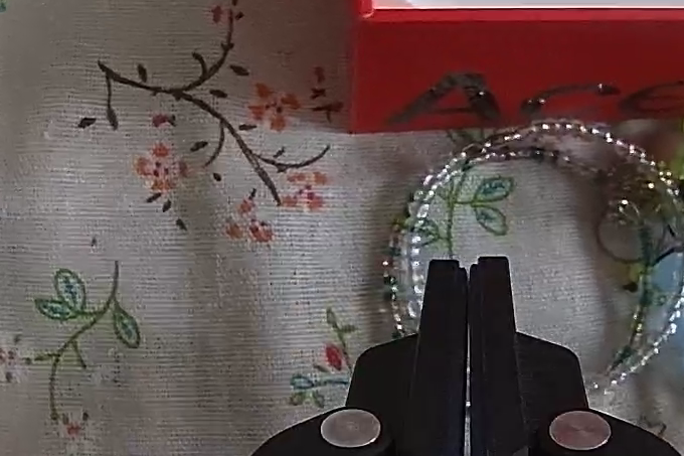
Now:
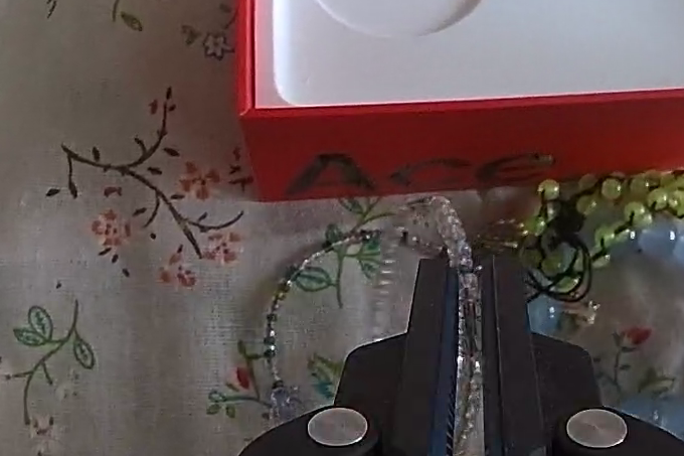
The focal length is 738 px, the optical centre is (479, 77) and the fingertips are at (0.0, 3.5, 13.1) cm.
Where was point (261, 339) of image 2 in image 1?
[355, 307]
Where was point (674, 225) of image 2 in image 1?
out of view
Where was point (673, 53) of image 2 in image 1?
out of view
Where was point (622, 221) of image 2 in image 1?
out of view
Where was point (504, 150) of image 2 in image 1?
[658, 72]
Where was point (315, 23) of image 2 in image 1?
out of view
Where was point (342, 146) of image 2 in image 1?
[473, 61]
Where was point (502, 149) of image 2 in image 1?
[656, 71]
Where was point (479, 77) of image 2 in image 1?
out of view
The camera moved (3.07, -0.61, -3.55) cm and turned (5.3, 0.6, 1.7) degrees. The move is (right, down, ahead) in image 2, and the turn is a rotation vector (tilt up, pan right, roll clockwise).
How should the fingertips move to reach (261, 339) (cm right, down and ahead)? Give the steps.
Same point in image 1: (355, 307)
Lens distortion: too large to triangulate
Depth ≈ 17.4 cm
Right of the camera ≈ -5.6 cm
Down from the camera ≈ 6.7 cm
Offset = (right, down, depth) - fingertips = (-5.6, 6.7, 17.4) - (0.0, 3.5, 13.1) = (-5.6, 3.2, 4.3) cm
If I closed now, would that point be between the fingertips? no
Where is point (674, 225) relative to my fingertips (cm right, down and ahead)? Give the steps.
Same point in image 1: out of view, so can't triangulate
Depth ≈ 20.5 cm
Right of the camera ≈ 5.6 cm
Down from the camera ≈ 4.3 cm
Offset = (right, down, depth) - fingertips = (5.6, 4.3, 20.5) - (0.0, 3.5, 13.1) = (5.6, 0.8, 7.4) cm
If I closed now, would that point be between the fingertips? no
